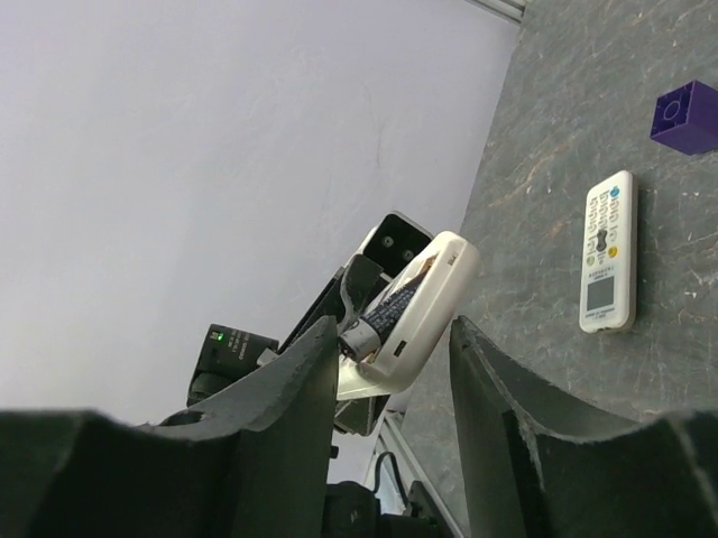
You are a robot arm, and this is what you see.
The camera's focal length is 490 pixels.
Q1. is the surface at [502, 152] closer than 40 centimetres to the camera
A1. No

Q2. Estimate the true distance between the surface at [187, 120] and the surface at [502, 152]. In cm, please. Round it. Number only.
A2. 47

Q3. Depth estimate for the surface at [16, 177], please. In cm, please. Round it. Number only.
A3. 72

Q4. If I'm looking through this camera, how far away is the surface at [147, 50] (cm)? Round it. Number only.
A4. 73

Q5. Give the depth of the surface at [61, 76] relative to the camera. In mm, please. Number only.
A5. 716

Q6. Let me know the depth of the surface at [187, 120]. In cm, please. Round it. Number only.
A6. 75

